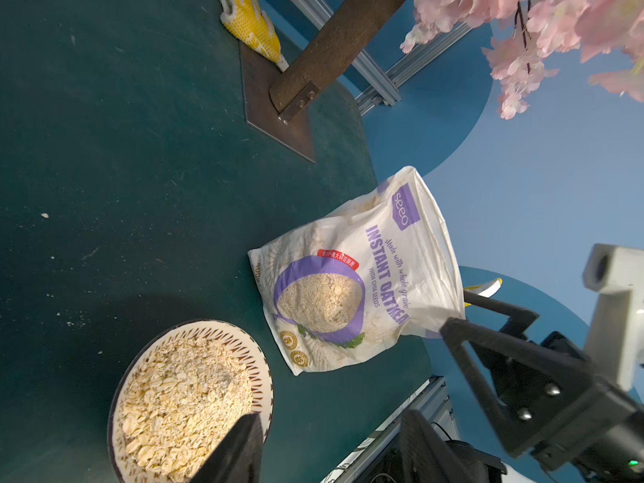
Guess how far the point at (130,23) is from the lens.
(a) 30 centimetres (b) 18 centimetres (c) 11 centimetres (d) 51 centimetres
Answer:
a
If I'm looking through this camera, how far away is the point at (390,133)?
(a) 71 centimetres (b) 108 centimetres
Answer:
a
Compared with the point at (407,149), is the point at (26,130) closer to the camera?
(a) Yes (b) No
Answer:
a
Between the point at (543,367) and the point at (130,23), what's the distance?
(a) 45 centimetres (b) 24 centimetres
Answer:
a
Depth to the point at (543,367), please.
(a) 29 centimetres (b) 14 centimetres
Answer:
b
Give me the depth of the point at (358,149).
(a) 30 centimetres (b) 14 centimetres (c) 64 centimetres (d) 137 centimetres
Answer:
c
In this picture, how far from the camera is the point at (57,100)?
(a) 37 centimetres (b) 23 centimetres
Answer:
b
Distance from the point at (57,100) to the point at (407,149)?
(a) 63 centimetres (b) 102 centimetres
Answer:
a
